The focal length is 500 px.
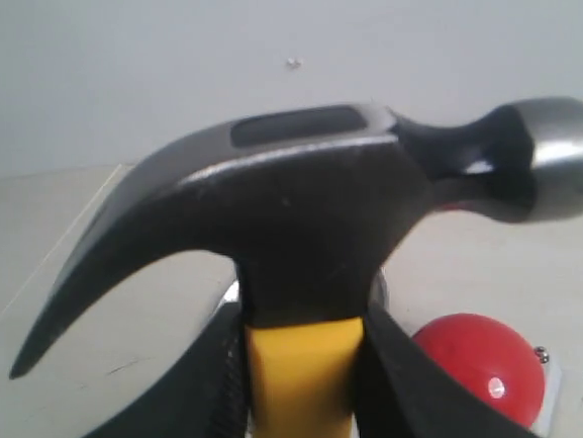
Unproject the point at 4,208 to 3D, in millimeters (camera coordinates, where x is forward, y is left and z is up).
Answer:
(1173, 666, 24)

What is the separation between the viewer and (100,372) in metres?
0.599

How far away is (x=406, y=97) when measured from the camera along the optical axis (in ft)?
1.791

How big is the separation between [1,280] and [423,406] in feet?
3.310

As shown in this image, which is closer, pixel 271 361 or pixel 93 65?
pixel 271 361

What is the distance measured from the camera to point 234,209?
76 millimetres

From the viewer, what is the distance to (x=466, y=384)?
30.4 cm

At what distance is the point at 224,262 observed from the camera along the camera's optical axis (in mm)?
614

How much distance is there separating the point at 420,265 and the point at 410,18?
0.230 meters

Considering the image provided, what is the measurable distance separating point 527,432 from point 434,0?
17.36 inches

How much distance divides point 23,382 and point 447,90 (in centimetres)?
63.5

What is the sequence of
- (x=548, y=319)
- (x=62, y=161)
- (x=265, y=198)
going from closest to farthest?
(x=265, y=198), (x=548, y=319), (x=62, y=161)

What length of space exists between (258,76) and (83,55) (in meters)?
0.271

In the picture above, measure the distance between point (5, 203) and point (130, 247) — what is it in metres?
1.289

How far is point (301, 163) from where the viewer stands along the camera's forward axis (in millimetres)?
73

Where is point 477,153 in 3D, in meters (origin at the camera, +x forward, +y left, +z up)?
(0.080, -0.030, 0.011)

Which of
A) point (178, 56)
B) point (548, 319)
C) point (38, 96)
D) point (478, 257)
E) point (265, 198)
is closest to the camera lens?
point (265, 198)

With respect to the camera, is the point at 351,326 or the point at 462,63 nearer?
the point at 351,326

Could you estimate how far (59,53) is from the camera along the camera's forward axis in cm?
71.4

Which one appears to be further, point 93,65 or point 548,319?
point 93,65

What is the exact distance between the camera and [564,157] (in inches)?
3.02

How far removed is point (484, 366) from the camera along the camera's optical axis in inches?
12.00

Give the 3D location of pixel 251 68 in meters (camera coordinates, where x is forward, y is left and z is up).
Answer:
(0.595, 0.049, 0.182)
